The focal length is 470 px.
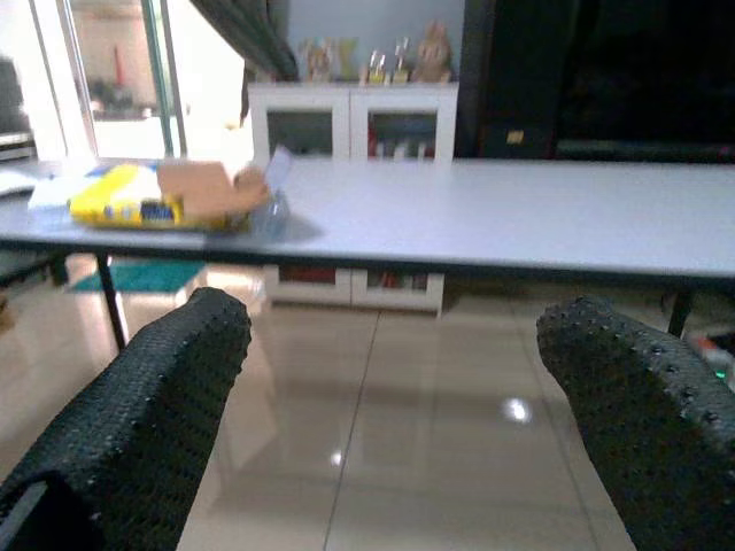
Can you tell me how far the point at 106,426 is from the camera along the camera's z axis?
0.06 meters

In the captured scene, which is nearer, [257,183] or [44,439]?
[44,439]

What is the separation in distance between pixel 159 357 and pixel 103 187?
0.62 m

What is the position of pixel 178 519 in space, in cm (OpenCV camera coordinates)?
(-2.9, 3.8, 7.1)

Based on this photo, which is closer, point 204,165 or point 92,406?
point 92,406

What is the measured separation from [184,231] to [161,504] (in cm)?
54.7

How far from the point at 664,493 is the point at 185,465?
0.233 ft

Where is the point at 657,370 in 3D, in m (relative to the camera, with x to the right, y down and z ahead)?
(0.043, 0.015, 0.068)

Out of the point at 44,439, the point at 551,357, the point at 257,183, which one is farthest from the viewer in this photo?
the point at 257,183

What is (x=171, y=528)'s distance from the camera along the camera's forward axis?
0.226ft

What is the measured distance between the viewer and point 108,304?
134.3 cm

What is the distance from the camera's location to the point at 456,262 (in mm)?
482

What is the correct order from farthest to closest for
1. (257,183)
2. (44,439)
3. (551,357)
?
1. (257,183)
2. (551,357)
3. (44,439)

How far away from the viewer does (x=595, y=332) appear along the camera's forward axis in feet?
0.28

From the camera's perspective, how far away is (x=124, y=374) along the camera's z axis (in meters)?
0.07

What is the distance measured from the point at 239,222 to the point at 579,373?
52.3 cm

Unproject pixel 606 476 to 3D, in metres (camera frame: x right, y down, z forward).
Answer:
(0.043, 0.037, 0.082)

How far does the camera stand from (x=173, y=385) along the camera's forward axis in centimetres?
6.9

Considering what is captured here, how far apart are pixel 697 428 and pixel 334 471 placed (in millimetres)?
1148

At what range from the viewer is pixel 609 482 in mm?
81

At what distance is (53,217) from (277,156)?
12.02 inches

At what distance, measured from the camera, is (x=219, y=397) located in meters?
0.09

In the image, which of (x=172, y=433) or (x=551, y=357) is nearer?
(x=172, y=433)
